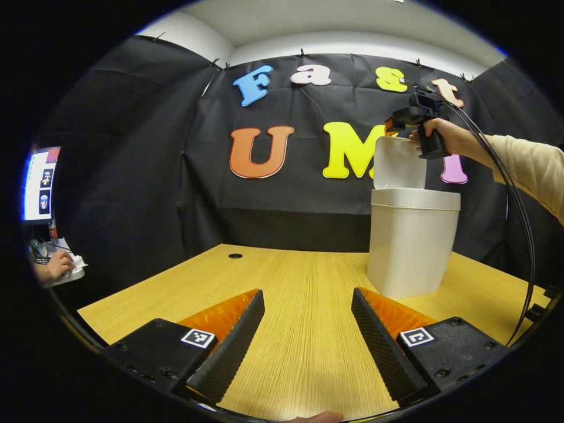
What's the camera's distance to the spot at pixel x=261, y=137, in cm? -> 80.9 cm
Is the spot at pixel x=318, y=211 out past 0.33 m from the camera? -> yes
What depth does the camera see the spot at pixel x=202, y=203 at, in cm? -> 84.9 cm
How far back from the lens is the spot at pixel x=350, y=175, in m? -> 0.728 m
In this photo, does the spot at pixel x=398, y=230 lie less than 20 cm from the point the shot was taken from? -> no
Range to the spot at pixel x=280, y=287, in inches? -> 16.2 in
